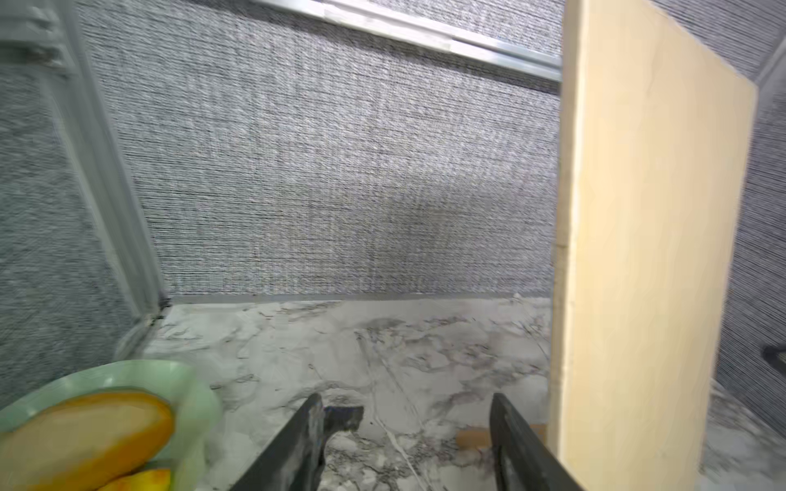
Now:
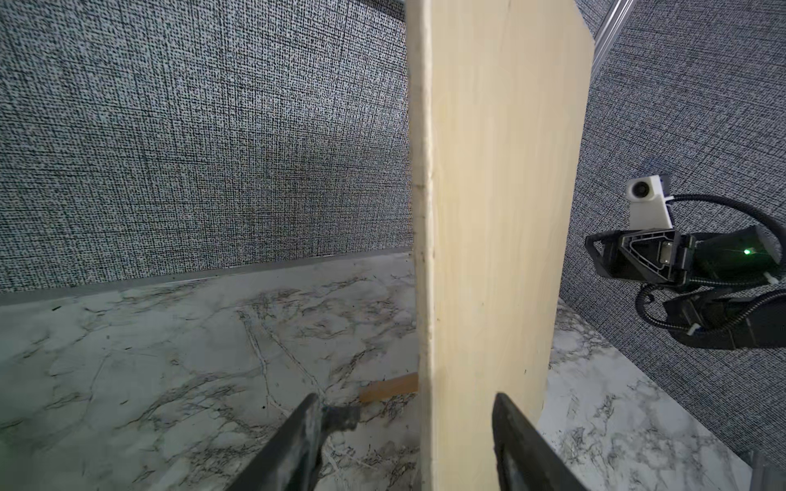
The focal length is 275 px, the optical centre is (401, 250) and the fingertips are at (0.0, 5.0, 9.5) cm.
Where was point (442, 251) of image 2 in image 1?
[578, 302]
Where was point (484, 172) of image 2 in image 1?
[619, 232]
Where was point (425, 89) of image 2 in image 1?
[573, 173]
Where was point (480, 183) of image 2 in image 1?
[614, 243]
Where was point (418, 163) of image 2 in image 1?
[562, 229]
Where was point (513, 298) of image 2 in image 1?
[648, 361]
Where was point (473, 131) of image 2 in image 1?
[609, 199]
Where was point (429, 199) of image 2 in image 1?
[570, 257]
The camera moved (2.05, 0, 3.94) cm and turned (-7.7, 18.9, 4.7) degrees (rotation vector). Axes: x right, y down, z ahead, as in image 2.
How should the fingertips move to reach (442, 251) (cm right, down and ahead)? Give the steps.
Same point in image 1: (578, 302)
Lens distortion: small
With the camera's turn undone = (578, 302) rotated by (7.7, -18.9, -4.7) degrees = (469, 251)
Shift in x = 469 - 442 = 27 px
Pixels from centre = 469 - 401 = 68 px
Depth = (focal length * move right - pixels from centre * move ahead) / shift = (275 * 2.05 - 68 * 3.94) / 27 = (563.75 - 267.92) / 27 = 295.83 / 27 = 11.0 cm
Right of the camera = (x - centre x) * depth / focal length = (442 - 401) * 11.0 / 275 = 1.6 cm
Down from the camera = (y - centre y) * depth / focal length = (251 - 250) * 11.0 / 275 = 0.0 cm
Offset = (right, down, depth) - fingertips = (1.6, 0.0, 11.0) - (0.0, 5.0, 9.5) = (1.6, -5.0, 1.5) cm
Between the fingers? no
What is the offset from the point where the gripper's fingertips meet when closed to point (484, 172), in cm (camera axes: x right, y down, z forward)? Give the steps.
Same point in image 1: (619, 232)
Lens distortion: small, but non-square pixels can throw off triangulation
Depth ~ 12.3 cm
Right of the camera ~ 3.7 cm
Down from the camera ~ -3.3 cm
Offset = (right, down, depth) - fingertips = (3.7, -3.3, 12.3) - (0.0, 5.0, 9.5) = (3.7, -8.3, 2.8) cm
Between the fingers? no
